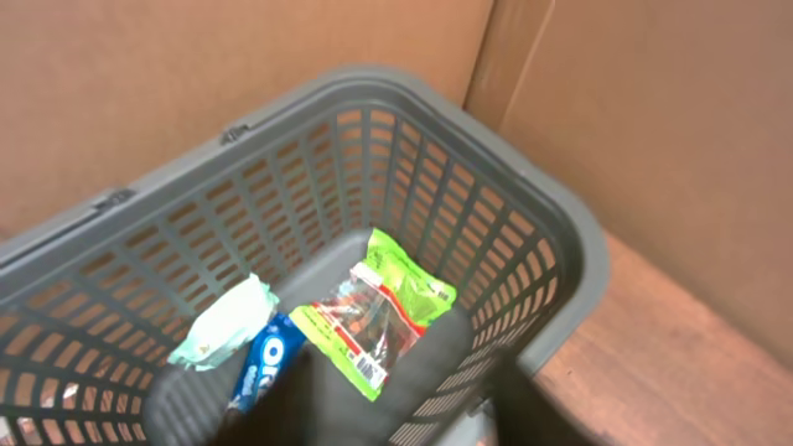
1. How much more forward travel do the fingers need to be level with the blue packet? Report lengths in inches. Tell me briefly.
I'd say 11.2 inches.
2. How far ahead of the fingertips, along the approach axis, is the grey basket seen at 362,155? Report lengths in inches. Tell me briefly.
14.1 inches or so.
3. To center the gripper on the blue packet, go left or right? Tell me briefly.
Left, I think.
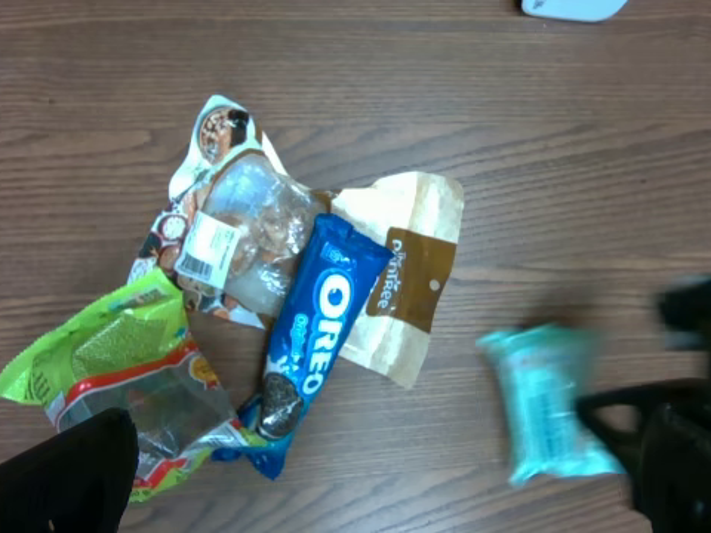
4. How much more forward travel do the fingers need to be level with the snack bag seen at 119,360? Report lengths in inches. Tell me briefly.
I'd say 7.1 inches.
5. How far ahead of the fingertips, along the approach axis, is the packet seen at 539,356? Report lengths in inches. Tell me briefly.
9.6 inches or so.
6. To center the gripper on the packet seen at 539,356, go left or right? Tell me briefly.
Right, I think.
